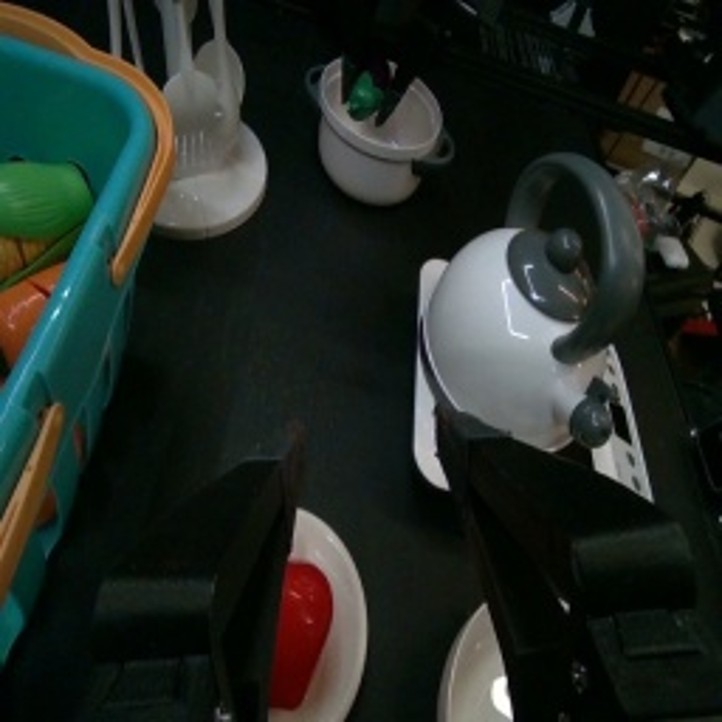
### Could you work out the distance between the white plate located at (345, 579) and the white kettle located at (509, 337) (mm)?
Straight line: 148 mm.

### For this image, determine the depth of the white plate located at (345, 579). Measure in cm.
Close to 26.6 cm.

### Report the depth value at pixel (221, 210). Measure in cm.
That's 39.8 cm.

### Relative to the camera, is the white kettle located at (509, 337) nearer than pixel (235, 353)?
yes

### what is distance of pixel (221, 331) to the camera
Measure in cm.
Pixel (221, 331) sits about 35.2 cm away.

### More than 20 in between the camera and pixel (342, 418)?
no

